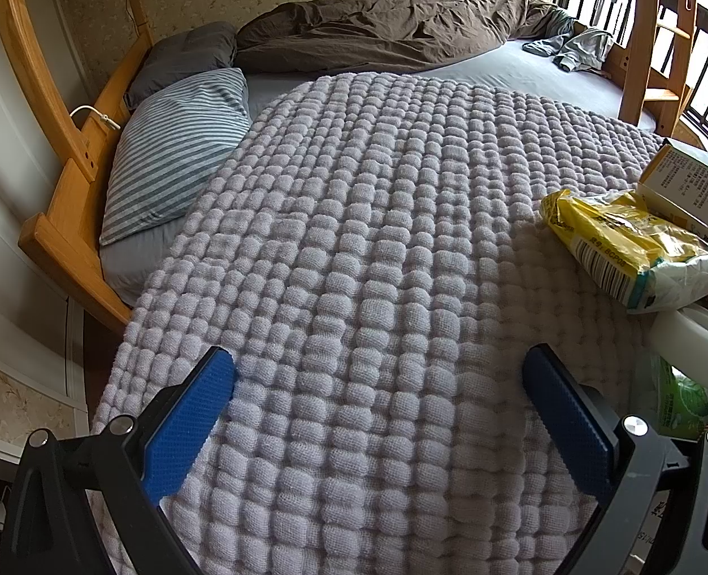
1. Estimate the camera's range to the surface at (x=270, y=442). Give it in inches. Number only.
3.7
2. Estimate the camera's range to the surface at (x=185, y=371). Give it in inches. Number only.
4.1
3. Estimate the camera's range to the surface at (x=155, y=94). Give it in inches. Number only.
32.0
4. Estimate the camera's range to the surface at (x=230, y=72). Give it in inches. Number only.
34.3
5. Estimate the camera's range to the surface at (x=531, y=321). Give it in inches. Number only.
4.2
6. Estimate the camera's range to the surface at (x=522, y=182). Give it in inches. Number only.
5.4
